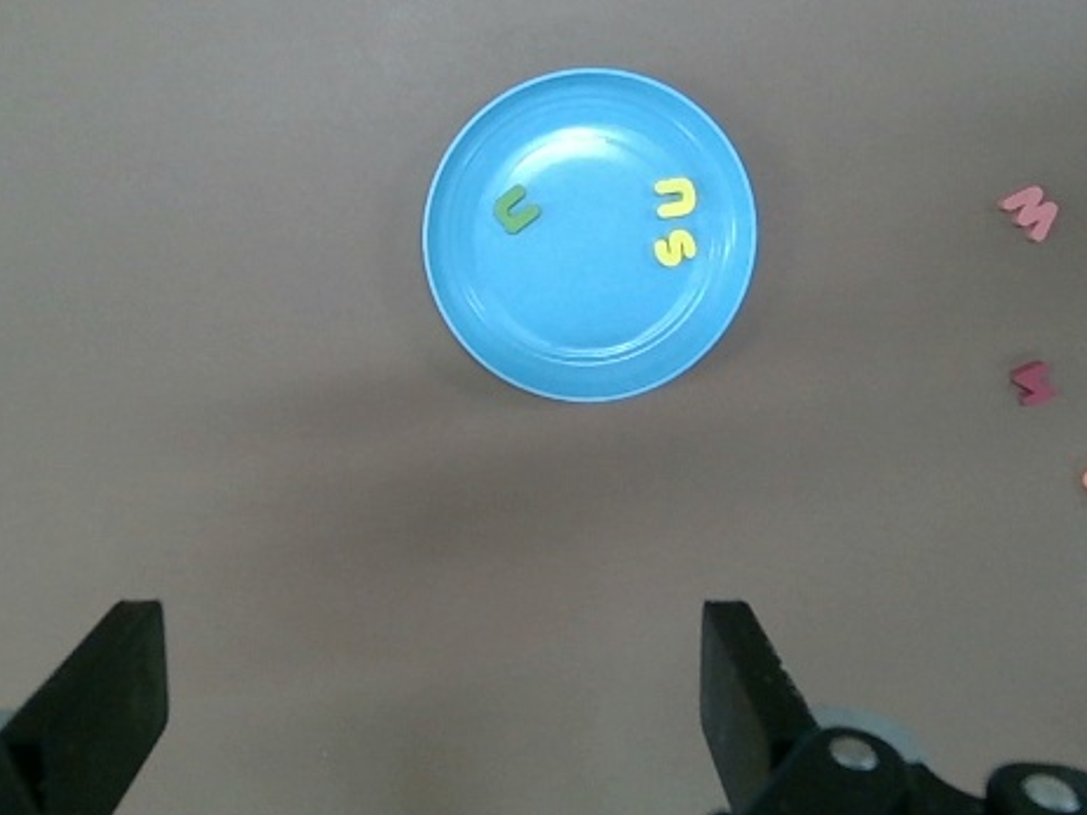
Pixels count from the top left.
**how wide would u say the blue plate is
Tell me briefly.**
Probably around 19.6 centimetres.

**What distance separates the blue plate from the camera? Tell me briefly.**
Close to 55.5 centimetres.

